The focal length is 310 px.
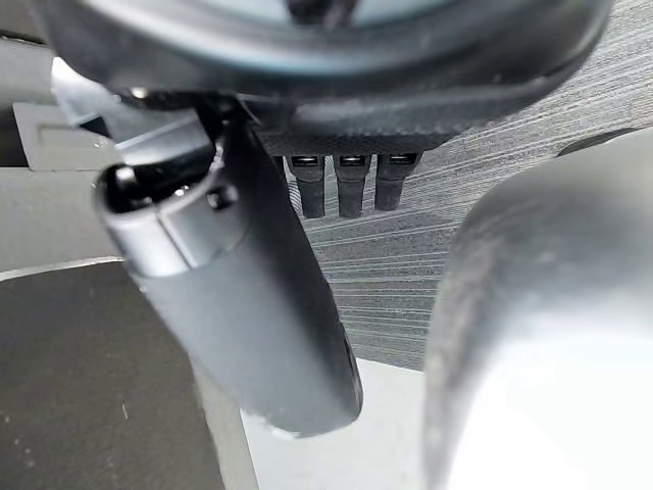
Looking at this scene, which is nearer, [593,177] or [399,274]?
[593,177]

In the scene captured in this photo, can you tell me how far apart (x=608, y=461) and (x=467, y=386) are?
4.5 centimetres

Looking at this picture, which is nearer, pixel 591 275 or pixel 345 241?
pixel 591 275

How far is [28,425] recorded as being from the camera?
0.122 metres

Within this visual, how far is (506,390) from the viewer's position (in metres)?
0.113

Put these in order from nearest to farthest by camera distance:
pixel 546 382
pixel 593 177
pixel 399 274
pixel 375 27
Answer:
pixel 375 27
pixel 546 382
pixel 593 177
pixel 399 274

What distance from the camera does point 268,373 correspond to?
0.207 ft

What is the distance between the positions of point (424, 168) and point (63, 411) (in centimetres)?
60.3

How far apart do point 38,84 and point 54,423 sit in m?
0.145

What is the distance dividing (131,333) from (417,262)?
22.91 inches

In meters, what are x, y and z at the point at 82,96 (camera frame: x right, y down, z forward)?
(-0.036, -0.022, 0.044)

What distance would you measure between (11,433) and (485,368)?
0.190 metres

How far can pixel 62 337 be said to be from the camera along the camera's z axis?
5.26 inches

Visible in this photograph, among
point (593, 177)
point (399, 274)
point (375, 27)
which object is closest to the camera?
point (375, 27)

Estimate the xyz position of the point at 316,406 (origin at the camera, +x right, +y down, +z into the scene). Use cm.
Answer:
(-0.4, 3.8, 7.5)

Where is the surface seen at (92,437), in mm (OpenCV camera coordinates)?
(-107, 83, 136)

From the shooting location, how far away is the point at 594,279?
0.411 feet

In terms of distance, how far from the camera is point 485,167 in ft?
1.775

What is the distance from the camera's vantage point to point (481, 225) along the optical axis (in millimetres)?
177

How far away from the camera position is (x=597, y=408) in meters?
0.102

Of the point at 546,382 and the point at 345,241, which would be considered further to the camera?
the point at 345,241

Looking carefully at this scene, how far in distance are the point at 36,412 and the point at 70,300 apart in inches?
1.85

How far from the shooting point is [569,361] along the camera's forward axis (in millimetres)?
111
